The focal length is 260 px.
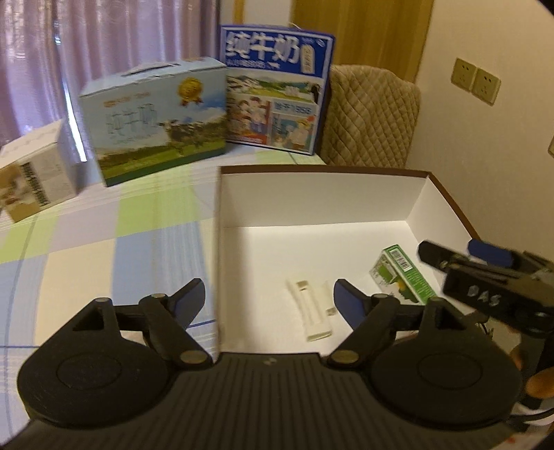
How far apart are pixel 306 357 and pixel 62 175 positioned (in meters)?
0.543

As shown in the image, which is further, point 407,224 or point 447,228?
point 407,224

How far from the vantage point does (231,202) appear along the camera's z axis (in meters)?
0.374

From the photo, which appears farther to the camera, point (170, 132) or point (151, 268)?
point (170, 132)

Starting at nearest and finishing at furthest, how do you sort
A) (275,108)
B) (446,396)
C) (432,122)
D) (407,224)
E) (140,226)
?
(446,396)
(140,226)
(407,224)
(275,108)
(432,122)

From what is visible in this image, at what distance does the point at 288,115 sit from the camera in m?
0.524

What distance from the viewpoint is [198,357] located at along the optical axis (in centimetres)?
5.9

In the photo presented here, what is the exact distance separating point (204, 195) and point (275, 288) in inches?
8.80

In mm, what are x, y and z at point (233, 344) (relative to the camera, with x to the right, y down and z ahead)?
(-45, 149, 283)

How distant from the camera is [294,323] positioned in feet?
1.011

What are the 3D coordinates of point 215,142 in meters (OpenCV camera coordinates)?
(-0.118, -0.167, 0.526)

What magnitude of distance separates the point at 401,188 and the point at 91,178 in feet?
2.053

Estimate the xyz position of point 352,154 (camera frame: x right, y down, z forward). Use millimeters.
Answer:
(244, -196, 726)

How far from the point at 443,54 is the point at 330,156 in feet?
1.805

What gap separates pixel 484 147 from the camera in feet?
1.830

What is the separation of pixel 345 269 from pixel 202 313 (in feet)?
0.705

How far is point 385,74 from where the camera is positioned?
24.54 inches

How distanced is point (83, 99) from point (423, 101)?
3.178 feet

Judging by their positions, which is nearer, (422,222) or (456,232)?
(456,232)

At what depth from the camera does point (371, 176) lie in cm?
36.7

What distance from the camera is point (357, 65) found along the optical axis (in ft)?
1.922

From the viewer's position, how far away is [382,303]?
9.2 cm

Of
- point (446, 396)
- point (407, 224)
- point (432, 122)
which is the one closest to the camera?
point (446, 396)
